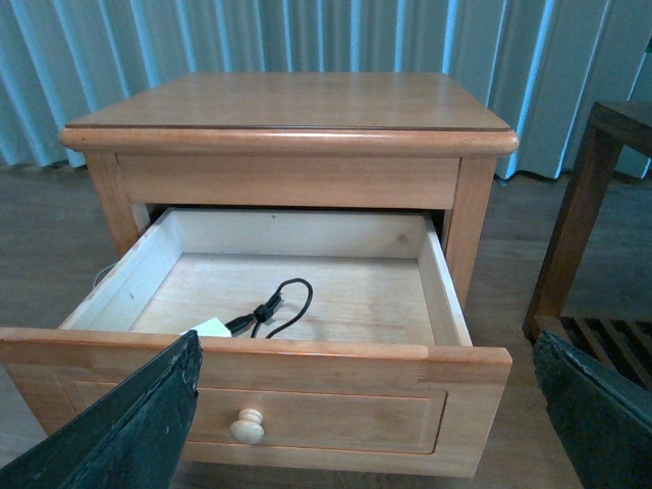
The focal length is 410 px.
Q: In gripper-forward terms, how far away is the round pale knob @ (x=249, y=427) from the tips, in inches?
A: 4.5
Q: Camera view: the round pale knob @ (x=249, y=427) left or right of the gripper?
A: left
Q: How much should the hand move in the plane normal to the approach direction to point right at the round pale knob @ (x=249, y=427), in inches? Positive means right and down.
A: -2.6, 7.5
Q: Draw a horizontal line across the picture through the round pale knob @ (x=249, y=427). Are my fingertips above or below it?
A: above
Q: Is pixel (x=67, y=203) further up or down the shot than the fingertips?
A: up
